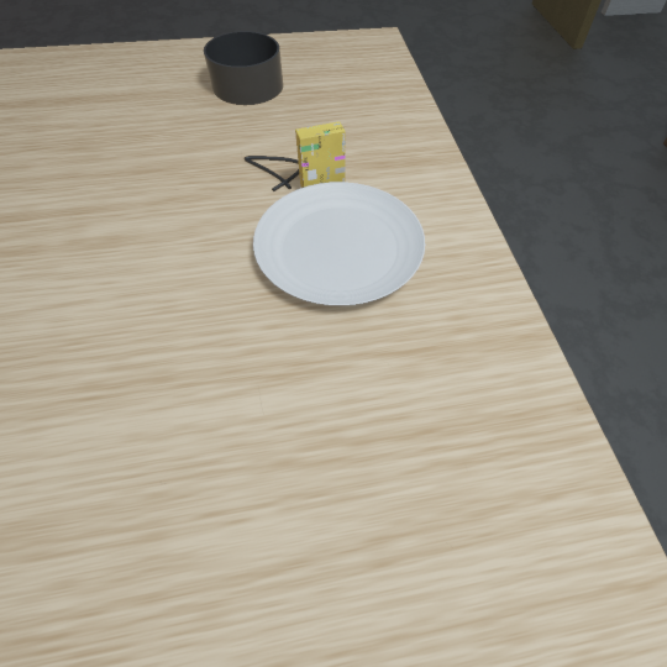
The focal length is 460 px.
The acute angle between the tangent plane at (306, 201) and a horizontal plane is 24 degrees.
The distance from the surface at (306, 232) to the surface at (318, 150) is 9 cm.
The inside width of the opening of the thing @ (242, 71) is 10 cm.
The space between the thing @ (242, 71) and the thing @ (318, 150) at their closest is 19 cm.
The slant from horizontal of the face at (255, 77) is 89 degrees.
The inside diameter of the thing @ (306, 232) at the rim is 18 cm.
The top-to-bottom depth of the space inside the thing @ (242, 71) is 5 cm.
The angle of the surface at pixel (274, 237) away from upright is 67 degrees.
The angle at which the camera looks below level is 56 degrees.
